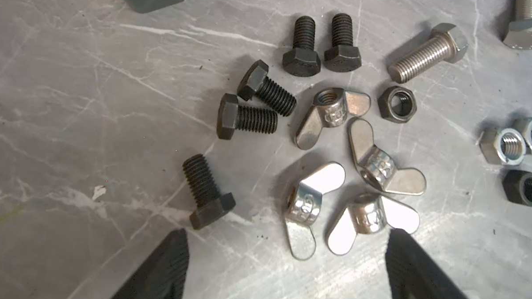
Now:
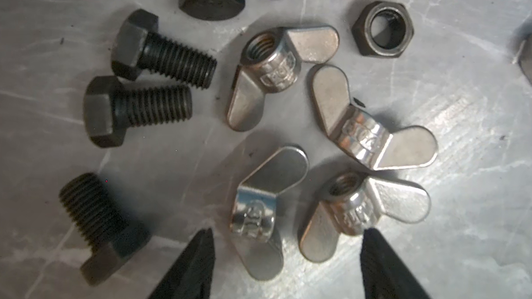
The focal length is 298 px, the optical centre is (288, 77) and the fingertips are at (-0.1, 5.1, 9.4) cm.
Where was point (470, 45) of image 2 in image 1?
[449, 126]
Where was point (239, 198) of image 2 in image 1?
[299, 191]
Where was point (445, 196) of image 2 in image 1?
[427, 226]
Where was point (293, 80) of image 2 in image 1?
[341, 122]
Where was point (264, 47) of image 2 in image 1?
[327, 97]
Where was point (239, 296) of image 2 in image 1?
[277, 270]
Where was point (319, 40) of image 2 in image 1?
[360, 102]
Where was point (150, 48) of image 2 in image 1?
[263, 83]
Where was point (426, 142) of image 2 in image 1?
[419, 180]
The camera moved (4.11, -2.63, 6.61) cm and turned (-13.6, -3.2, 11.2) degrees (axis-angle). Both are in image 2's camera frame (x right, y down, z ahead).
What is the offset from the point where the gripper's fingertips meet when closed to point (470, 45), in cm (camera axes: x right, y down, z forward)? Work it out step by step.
In image 1: (449, 126)
Lens distortion: small, but non-square pixels can throw off triangulation
Depth by eye ≈ 13.4 cm
Right of the camera = (x - centre x) × depth / focal length = (470 - 288) × 13.4 / 298 = 8.2 cm
Down from the camera = (y - centre y) × depth / focal length = (45 - 77) × 13.4 / 298 = -1.4 cm
From the fingertips = (right, down, depth) - fingertips = (8.2, -1.4, 13.4) - (-0.1, 5.1, 9.4) = (8.3, -6.5, 4.0) cm
Between the fingers? no
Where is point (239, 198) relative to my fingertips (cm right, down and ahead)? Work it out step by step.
In image 1: (299, 191)
Lens distortion: small
Without the rotation = (299, 191) rotated by (13.6, 3.2, -11.2) degrees = (329, 111)
Parallax in x = 329 - 239 = 90 px
Pixels from centre = 329 - 288 = 41 px
Depth = (focal length × move right - pixels from centre × move ahead) / parallax = (298 × 4.11 - 41 × 6.61) / 90 = (1224.78 - 271.01) / 90 = 953.77 / 90 = 10.6 cm
Right of the camera ≈ -1.7 cm
Down from the camera ≈ 4.0 cm
From the fingertips = (right, down, depth) - fingertips = (-1.7, 4.0, 10.6) - (-0.1, 5.1, 9.4) = (-1.6, -1.1, 1.2) cm
Between the fingers? maybe
